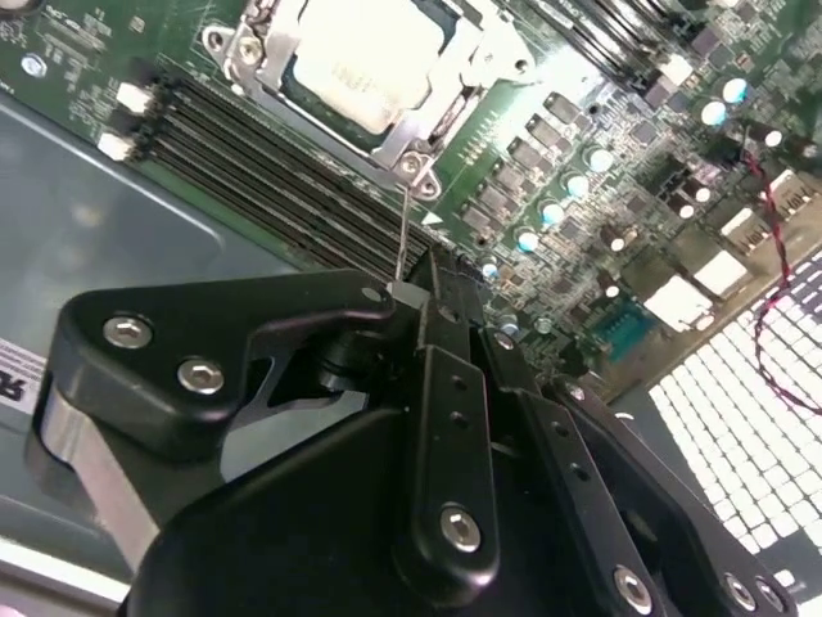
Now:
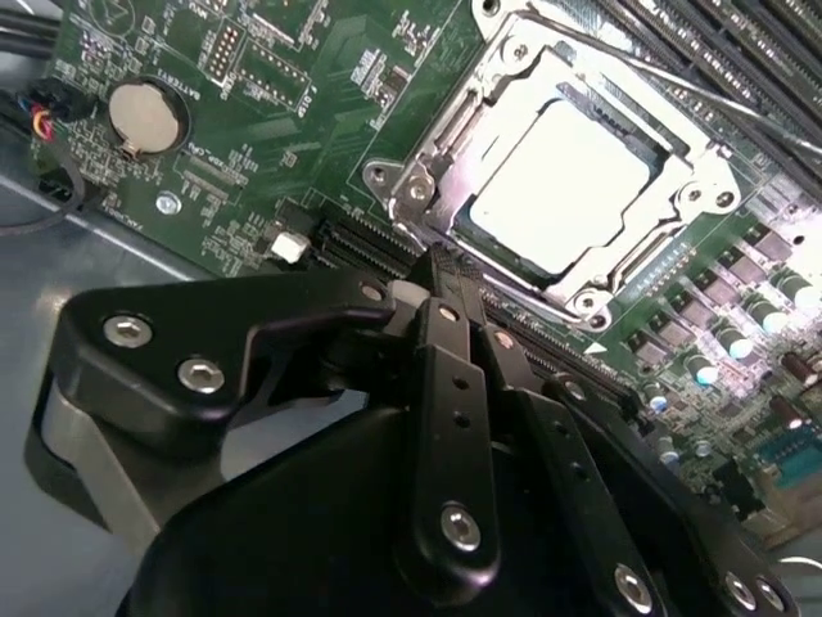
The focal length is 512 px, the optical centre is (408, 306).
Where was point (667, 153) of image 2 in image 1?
[458, 16]
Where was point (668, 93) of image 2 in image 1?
out of view
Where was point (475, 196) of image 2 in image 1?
[296, 55]
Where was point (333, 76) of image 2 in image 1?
out of view
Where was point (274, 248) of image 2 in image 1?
[118, 97]
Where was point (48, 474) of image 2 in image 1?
on the gripper
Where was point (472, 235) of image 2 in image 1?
[303, 100]
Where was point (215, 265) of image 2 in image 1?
[83, 130]
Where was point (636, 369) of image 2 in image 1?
[472, 241]
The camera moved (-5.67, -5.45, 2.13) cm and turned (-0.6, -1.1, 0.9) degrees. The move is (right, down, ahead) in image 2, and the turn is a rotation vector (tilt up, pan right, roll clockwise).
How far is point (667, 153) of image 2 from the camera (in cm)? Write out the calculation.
Match in image 1: (458, 16)
Lens distortion: small
Corrected for the turn = (458, 16) rotated by (0.6, 1.1, -0.9) degrees = (464, 7)
Parallax in x = 464 - 667 = -203 px
Pixels from centre = 464 - 408 = 56 px
Depth = (focal length * move right - pixels from centre * move ahead) / parallax = (512 * (-5.67) - 56 * 2.13) / (-203) = (-2903.04 - 119.28) / (-203) = -3022.32 / (-203) = 14.9 cm
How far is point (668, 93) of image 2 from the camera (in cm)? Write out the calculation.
Match in image 1: out of view, so can't triangulate
Depth by eye ~ 14.2 cm
